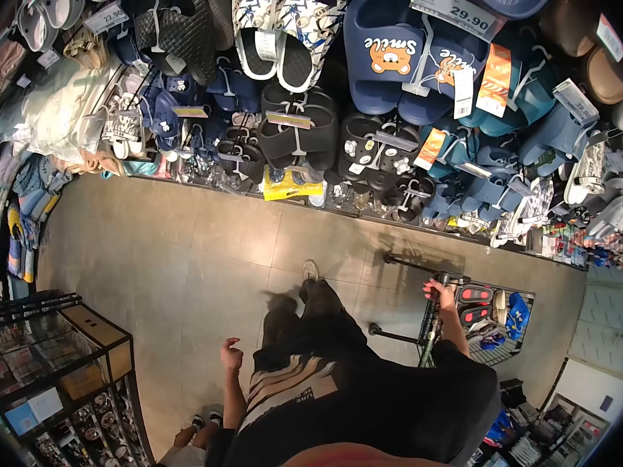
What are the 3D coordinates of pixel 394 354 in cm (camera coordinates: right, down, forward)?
(63.7, 92.4, 158.4)

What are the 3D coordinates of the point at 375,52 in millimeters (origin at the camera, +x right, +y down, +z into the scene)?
(86, -235, 238)

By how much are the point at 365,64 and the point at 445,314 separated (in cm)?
65.5

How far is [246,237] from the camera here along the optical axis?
1.576 metres

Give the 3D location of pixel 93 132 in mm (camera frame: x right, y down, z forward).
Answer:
(-839, -386, 565)

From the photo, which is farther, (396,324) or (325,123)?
(396,324)

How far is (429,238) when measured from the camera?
154.7cm

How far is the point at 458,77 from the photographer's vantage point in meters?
0.234

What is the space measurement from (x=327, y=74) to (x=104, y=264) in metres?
2.399

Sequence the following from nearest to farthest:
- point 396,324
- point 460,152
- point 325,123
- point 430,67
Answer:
point 430,67
point 325,123
point 460,152
point 396,324

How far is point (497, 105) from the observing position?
0.953 ft

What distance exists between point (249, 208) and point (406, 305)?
4.207ft

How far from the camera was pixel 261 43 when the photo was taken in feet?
1.029

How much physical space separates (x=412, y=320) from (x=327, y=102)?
1528 millimetres

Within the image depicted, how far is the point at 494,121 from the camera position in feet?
1.274

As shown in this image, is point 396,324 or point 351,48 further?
point 396,324

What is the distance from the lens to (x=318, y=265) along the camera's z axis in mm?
1588

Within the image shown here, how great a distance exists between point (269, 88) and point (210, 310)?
147.2 cm

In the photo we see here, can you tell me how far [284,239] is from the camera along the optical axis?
1549 millimetres

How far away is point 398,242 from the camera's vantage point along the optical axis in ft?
5.192

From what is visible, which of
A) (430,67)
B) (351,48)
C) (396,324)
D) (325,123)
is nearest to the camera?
(430,67)

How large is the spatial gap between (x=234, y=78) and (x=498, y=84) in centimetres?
72.5

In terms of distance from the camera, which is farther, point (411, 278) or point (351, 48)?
point (411, 278)
